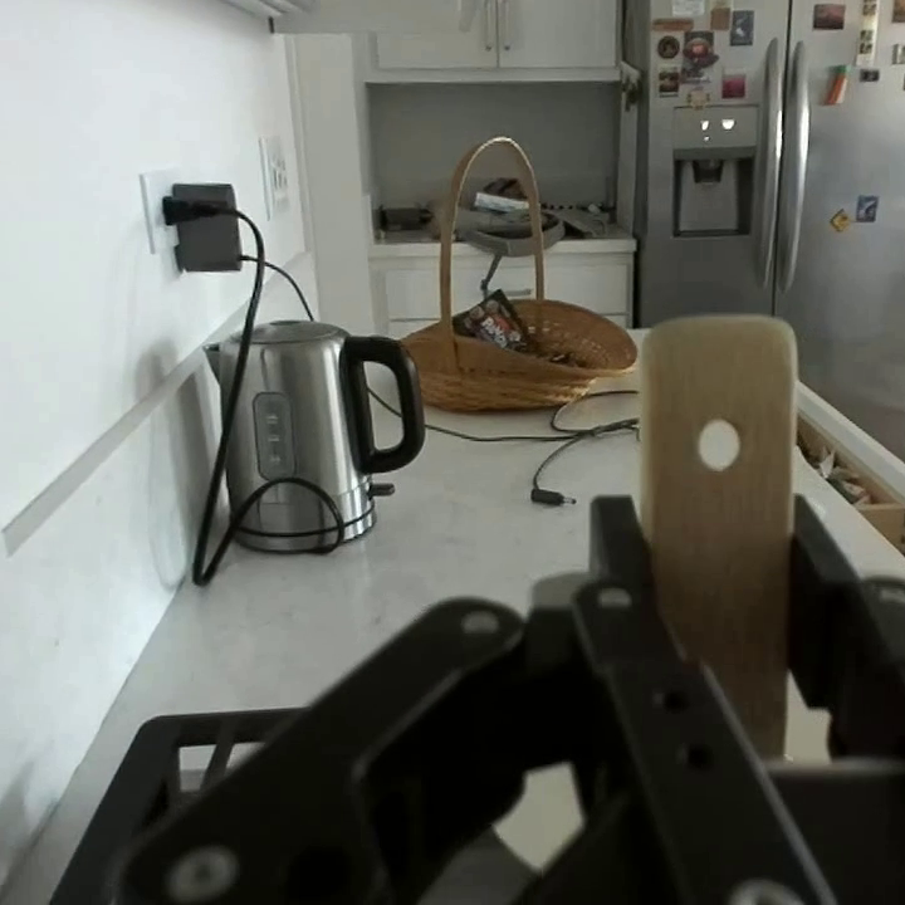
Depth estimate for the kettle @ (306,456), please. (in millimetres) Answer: 805 mm
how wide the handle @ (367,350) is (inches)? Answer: 2.5 in
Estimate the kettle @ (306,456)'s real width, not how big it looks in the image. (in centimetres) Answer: 17.4 cm
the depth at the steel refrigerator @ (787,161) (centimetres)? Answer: 265.4 cm
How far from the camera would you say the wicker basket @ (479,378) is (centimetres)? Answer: 116.1 cm
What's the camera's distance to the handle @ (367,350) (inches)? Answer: 32.4 in
